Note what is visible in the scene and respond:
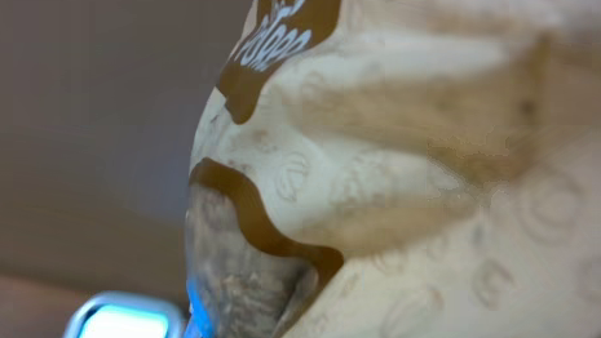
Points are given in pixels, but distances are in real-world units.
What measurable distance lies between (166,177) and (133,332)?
5.05 inches

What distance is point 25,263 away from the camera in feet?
1.357

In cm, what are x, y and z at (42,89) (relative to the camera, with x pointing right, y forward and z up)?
(-19.2, 29.6, 6.0)

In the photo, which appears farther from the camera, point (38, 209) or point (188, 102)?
point (38, 209)

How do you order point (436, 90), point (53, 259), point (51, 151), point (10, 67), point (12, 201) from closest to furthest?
point (436, 90), point (10, 67), point (51, 151), point (12, 201), point (53, 259)

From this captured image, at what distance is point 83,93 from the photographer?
0.971 ft

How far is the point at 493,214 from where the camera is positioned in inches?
2.39

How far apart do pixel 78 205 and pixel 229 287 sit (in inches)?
13.46

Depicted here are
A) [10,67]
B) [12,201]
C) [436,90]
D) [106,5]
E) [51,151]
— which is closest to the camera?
[436,90]

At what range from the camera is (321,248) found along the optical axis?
0.069 metres

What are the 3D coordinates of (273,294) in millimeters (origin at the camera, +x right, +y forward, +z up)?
(-5, 71, -22)

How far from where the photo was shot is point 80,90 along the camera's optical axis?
29.5 centimetres

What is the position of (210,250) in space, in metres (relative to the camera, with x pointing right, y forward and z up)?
(-0.018, 0.080, -0.016)

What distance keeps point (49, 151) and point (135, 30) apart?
140 mm

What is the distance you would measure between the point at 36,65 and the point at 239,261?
29.0 centimetres

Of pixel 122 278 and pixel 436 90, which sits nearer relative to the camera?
pixel 436 90

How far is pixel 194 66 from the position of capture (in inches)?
10.98

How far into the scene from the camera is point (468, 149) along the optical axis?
0.063 m

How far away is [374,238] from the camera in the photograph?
0.067 metres

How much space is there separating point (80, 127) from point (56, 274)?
0.202m

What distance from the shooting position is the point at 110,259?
0.398 meters

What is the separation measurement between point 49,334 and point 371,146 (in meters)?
0.438

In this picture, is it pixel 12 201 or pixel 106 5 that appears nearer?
pixel 106 5
